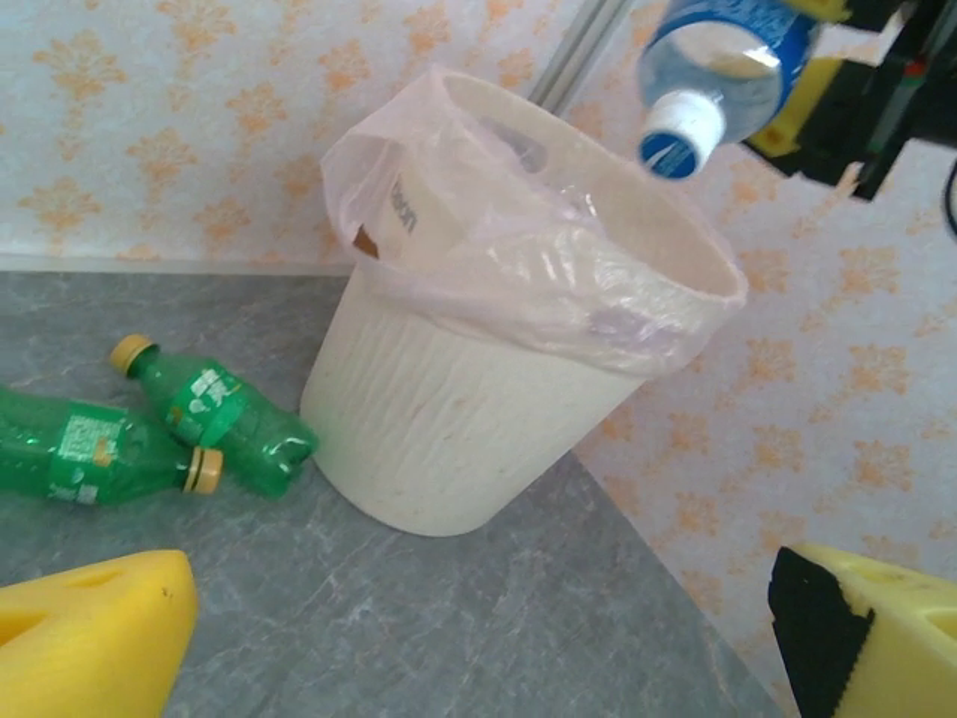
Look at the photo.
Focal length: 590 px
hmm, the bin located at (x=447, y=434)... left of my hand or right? Left, judging by the image.
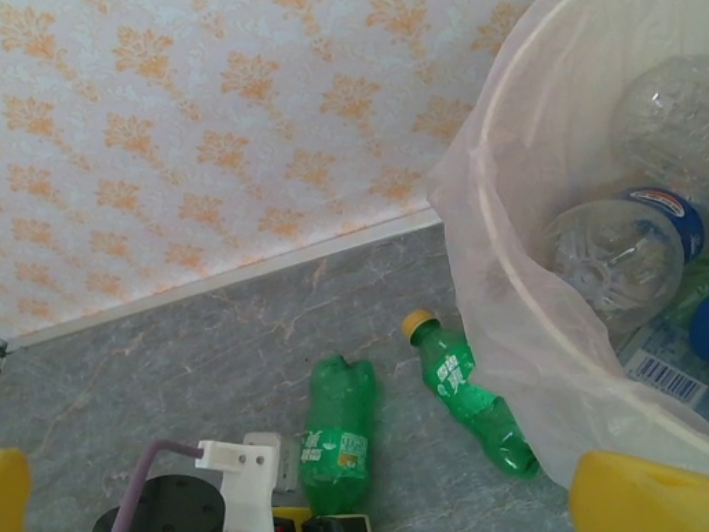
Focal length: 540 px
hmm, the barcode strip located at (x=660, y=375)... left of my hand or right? Right, judging by the image.
